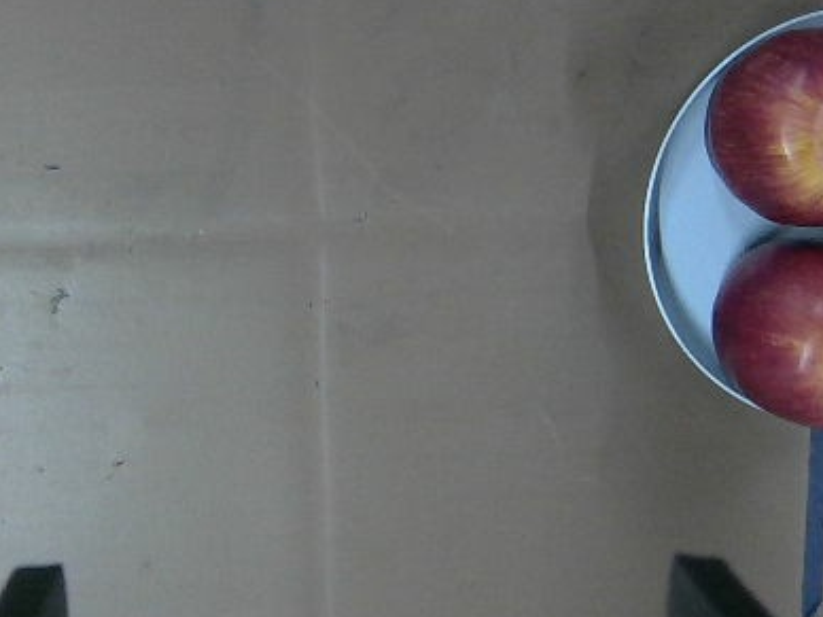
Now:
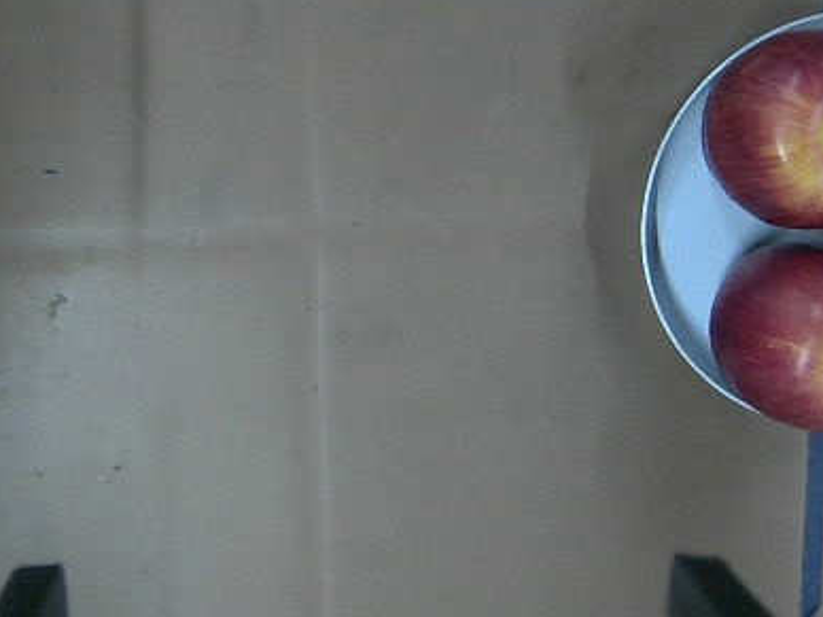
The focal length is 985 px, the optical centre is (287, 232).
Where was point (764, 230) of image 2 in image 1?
[768, 227]
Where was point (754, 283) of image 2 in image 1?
[756, 279]
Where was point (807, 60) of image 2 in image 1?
[812, 58]
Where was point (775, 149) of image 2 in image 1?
[780, 147]
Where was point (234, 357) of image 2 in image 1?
[236, 353]
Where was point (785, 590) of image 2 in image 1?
[786, 588]
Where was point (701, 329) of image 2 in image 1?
[703, 326]
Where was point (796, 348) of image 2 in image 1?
[798, 345]
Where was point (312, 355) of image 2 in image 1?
[314, 351]
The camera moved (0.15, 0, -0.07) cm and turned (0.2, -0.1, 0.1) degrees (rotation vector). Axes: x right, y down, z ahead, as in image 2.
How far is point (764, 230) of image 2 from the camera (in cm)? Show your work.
Same point in image 1: (768, 227)
Lens distortion: small
Corrected for the turn = (768, 227) rotated by (-0.2, 0.1, -0.1) degrees = (770, 230)
Shift in x = 770 − 764 = 6 px, too small to triangulate
Depth by eye ≈ 43.4 cm
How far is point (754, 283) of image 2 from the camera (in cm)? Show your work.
Same point in image 1: (756, 279)
Lens distortion: small
Corrected for the turn = (756, 279) rotated by (-0.2, 0.1, -0.1) degrees = (758, 282)
Shift in x = 758 − 754 = 4 px, too small to triangulate
Depth by eye ≈ 40.6 cm
